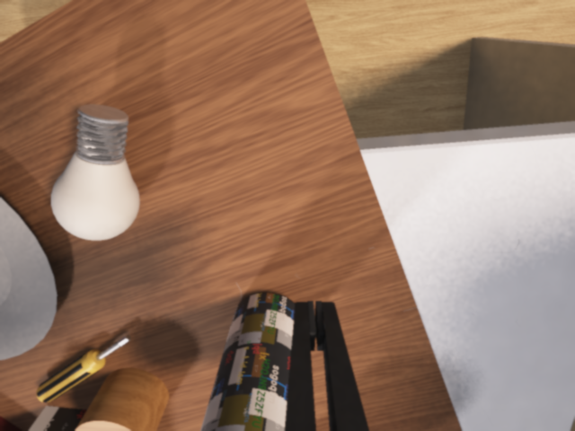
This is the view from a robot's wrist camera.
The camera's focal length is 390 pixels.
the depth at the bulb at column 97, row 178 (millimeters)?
214 millimeters
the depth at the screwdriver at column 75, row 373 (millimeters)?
317 millimeters
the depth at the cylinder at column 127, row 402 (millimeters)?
306 millimeters
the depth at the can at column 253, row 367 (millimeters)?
221 millimeters
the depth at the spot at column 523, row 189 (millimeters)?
240 millimeters
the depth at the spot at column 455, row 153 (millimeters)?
233 millimeters
